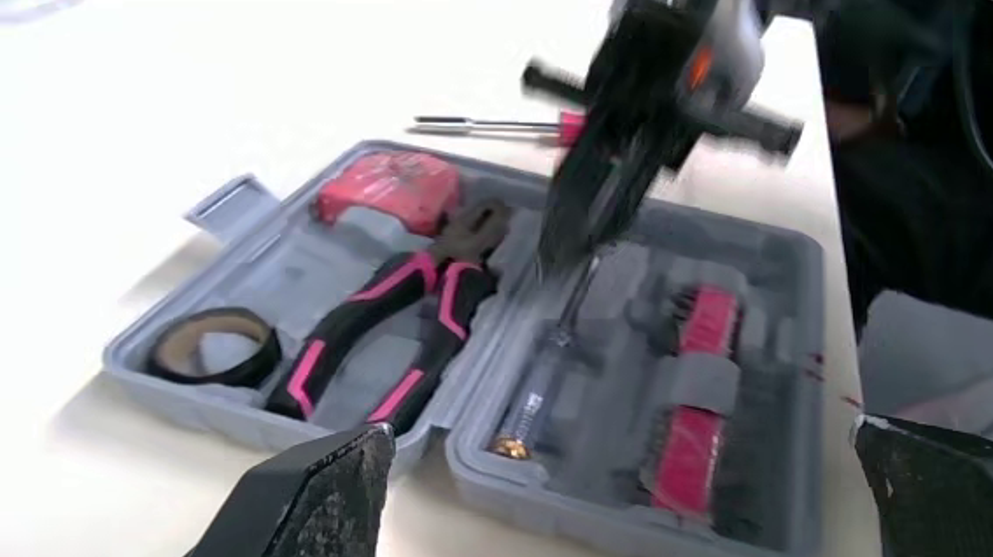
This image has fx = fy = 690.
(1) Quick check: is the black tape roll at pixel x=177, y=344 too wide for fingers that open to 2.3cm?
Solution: Yes
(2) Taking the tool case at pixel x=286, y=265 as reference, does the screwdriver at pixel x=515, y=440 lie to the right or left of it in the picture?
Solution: right
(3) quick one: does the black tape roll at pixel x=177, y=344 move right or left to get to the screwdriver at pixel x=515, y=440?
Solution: right
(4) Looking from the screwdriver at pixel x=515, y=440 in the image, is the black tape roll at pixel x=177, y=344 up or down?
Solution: up
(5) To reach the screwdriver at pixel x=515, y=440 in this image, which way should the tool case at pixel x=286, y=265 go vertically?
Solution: down
